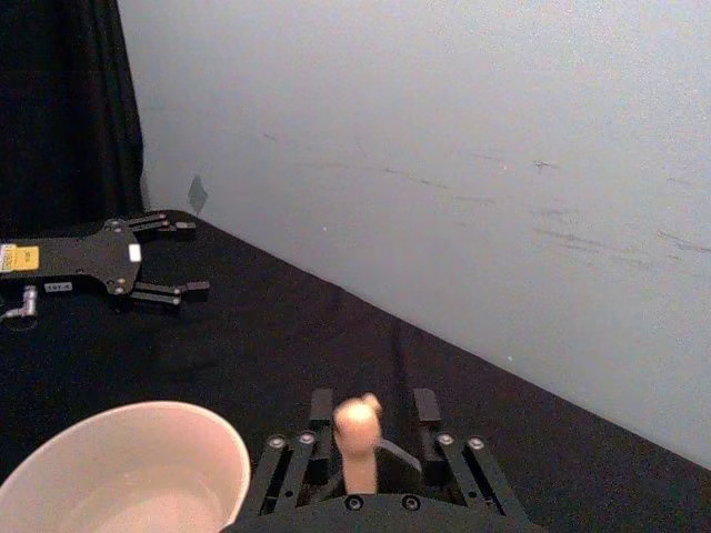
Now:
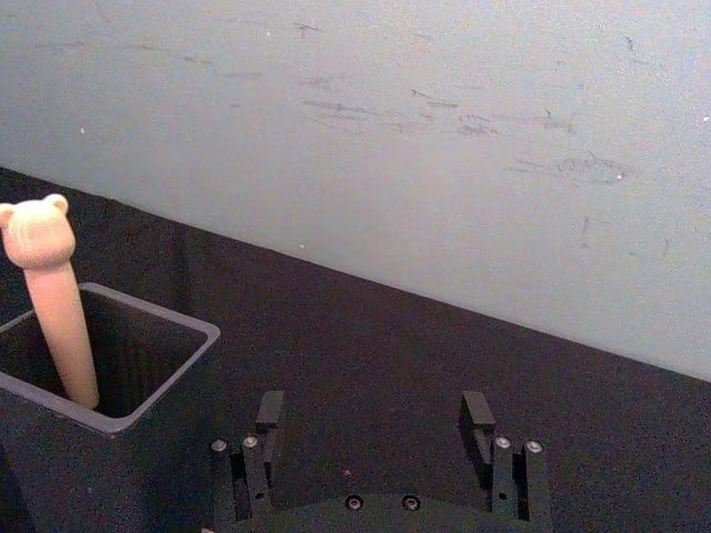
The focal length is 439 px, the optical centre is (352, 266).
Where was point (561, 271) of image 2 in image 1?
out of view
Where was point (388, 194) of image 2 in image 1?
[615, 326]
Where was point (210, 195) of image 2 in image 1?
[425, 297]
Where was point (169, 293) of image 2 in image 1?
[390, 393]
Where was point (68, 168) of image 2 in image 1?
[306, 256]
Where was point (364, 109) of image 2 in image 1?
[598, 242]
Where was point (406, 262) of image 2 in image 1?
[628, 397]
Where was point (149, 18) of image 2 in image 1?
[396, 149]
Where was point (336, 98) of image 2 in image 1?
[567, 229]
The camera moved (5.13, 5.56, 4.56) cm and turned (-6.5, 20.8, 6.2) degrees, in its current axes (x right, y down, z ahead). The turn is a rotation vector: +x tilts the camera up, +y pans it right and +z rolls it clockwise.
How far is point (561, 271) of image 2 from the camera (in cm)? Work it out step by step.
Same point in image 1: out of view, so can't triangulate
Depth by eye ~ 39.1 cm
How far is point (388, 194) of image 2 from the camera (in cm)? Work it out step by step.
Same point in image 1: (615, 326)
Lens distortion: small
Corrected for the turn = (615, 326) rotated by (6.5, -20.8, -6.2) degrees = (431, 254)
Disparity in y = 254 - 194 = 60 px
Pixels from centre = 254 - 266 = -12 px
Depth = (focal length * move down - pixels from centre * move ahead) / disparity = (439 * 5.56 - (-12) * 4.56) / 60 = (2440.84 - (-54.72)) / 60 = 2495.56 / 60 = 41.6 cm
